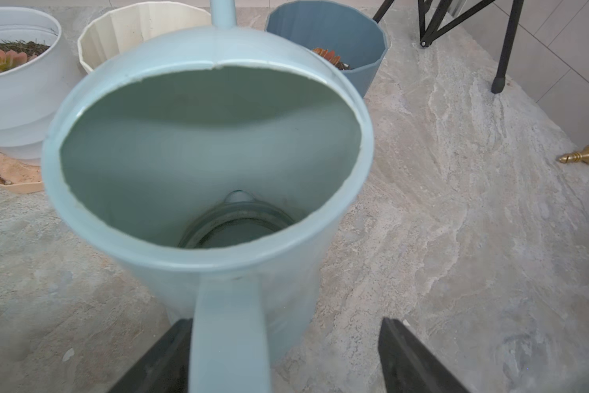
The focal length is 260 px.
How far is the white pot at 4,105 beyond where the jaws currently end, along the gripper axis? 16.8 cm.
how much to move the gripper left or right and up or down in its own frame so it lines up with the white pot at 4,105 24.6 cm left; 3.8 cm up.
